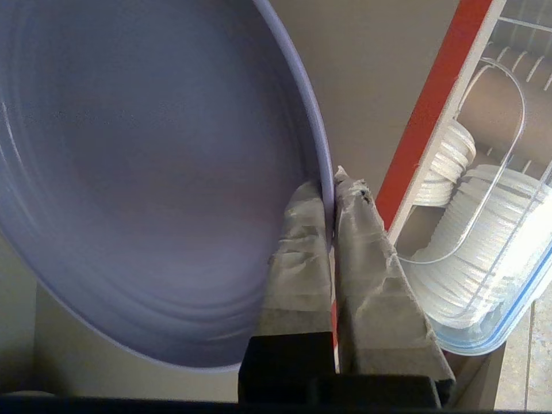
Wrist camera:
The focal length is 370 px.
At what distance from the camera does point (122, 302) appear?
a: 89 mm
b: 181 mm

b

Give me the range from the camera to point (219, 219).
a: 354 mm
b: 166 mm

b

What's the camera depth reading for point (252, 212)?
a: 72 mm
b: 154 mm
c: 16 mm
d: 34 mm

b

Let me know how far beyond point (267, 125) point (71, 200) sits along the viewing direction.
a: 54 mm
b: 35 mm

a

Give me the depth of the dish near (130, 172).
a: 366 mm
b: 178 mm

b

